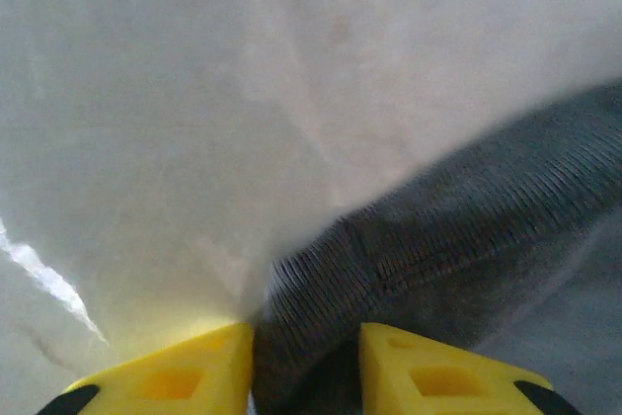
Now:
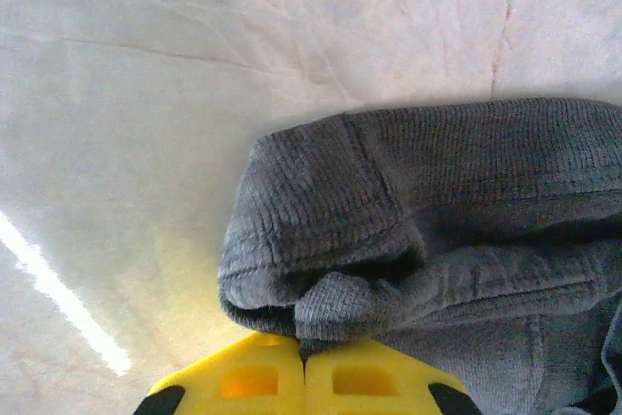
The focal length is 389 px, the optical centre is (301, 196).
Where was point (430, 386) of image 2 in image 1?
on the gripper
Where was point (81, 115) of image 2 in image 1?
out of view
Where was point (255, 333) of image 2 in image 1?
moved
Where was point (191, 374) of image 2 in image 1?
on the gripper
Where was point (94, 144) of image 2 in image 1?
out of view
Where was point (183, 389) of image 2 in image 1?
on the gripper
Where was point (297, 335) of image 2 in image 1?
on the gripper
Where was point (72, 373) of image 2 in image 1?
out of view
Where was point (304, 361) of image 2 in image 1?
on the gripper
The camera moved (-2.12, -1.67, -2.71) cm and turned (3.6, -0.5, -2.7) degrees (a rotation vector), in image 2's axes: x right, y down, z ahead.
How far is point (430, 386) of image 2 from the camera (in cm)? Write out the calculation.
In image 1: it moves with the camera, so can't triangulate
Depth by eye ≈ 6.2 cm
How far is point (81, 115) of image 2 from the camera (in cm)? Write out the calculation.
In image 1: out of view, so can't triangulate
Depth by eye ≈ 6.5 cm
